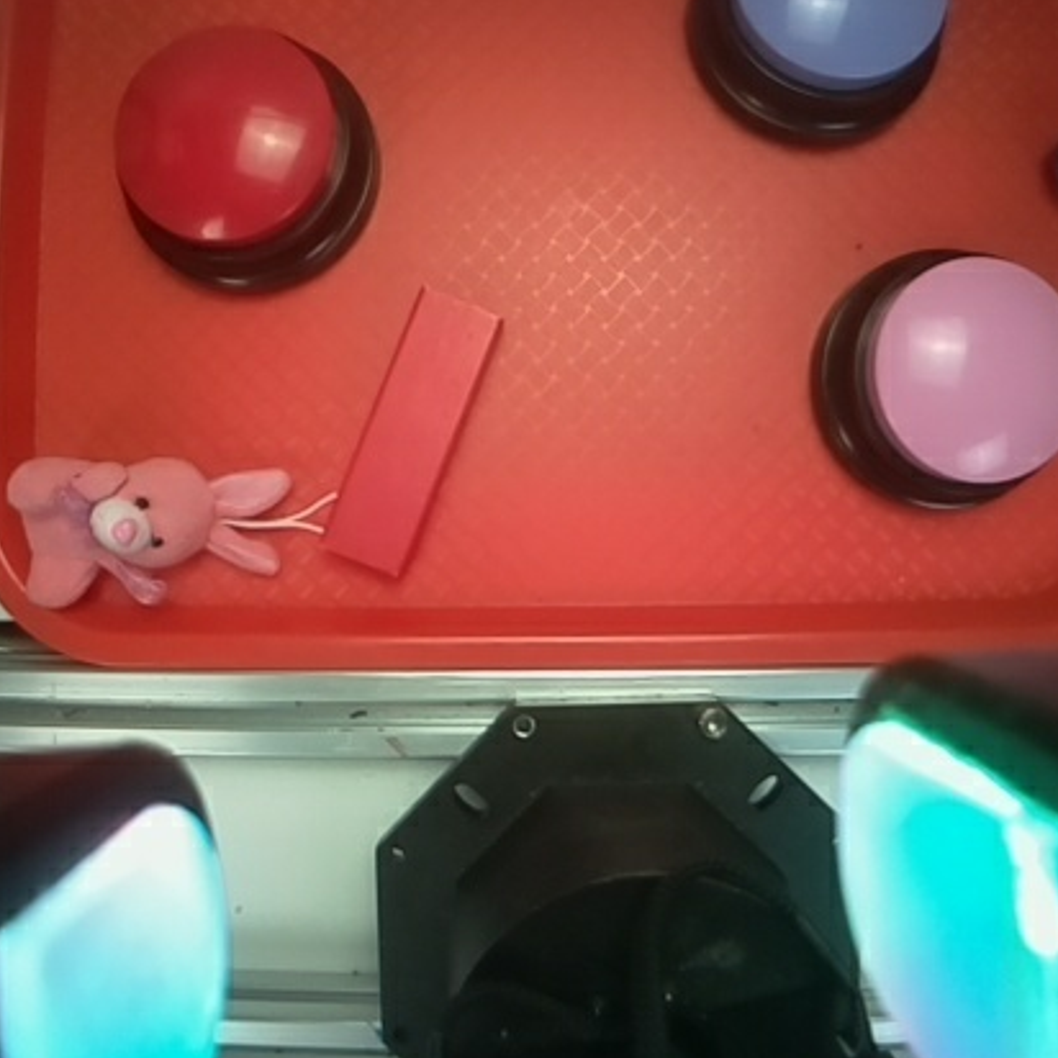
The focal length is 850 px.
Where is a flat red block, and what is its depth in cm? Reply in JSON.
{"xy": [417, 432], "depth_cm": 27.2}
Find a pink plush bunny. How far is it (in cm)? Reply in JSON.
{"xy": [137, 517], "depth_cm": 25.2}
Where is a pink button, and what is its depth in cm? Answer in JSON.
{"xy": [966, 368], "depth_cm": 25.7}
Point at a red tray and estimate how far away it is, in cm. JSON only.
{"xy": [584, 627], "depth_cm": 27.8}
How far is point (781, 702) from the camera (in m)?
0.27
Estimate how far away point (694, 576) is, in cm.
28.4
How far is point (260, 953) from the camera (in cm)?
27.8
